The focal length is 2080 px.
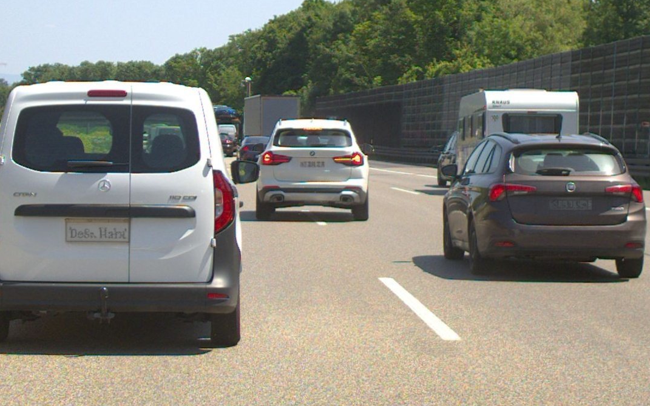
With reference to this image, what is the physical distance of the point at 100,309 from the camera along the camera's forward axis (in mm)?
12714

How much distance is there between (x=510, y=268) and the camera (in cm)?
2090

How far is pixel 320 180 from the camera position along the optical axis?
33.1 metres

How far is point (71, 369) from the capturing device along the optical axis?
504 inches

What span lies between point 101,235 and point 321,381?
164 centimetres

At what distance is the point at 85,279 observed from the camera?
1276 cm

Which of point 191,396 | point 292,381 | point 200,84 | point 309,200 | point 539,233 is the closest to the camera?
point 191,396

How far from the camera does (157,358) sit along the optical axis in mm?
13350

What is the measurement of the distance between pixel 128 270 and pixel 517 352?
290 cm

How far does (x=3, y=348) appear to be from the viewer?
13293 millimetres

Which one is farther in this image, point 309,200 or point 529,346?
point 309,200

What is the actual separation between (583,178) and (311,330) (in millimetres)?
5691

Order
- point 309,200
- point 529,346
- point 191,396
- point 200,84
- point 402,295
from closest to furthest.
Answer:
point 191,396
point 200,84
point 529,346
point 402,295
point 309,200

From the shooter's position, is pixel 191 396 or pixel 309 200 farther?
pixel 309 200

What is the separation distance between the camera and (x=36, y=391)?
11.7 meters

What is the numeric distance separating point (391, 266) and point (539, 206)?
108 inches

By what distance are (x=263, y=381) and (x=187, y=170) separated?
1409 millimetres

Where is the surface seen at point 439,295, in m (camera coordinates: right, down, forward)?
(1.03, 0.82, 18.86)

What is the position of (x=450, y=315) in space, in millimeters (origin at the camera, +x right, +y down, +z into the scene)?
(1000, 895, 16685)

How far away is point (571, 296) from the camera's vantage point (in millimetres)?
18949

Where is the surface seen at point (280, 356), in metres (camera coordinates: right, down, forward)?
(-0.29, 0.98, 13.45)

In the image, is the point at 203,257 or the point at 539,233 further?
the point at 539,233

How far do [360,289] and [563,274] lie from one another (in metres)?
3.03
